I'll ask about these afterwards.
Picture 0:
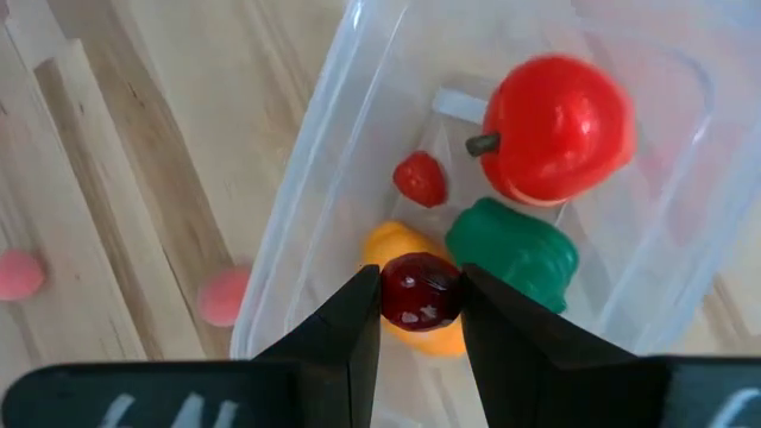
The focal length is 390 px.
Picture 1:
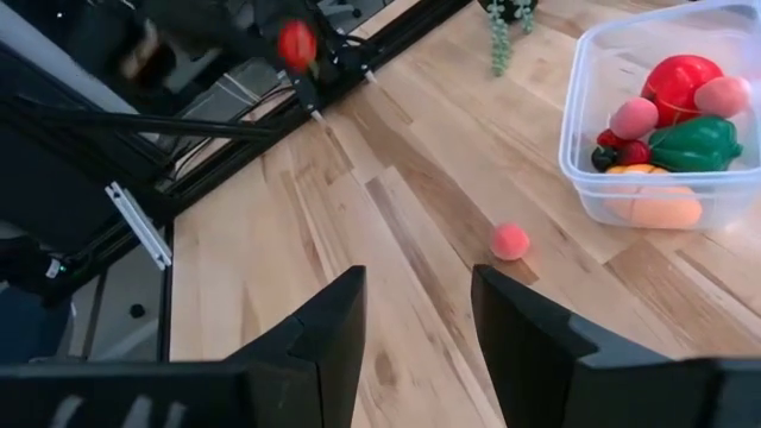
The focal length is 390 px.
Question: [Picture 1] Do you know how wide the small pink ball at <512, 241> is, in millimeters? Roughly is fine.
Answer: Roughly 32 millimetres.

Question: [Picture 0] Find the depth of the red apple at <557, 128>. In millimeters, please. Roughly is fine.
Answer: 135 millimetres from the camera.

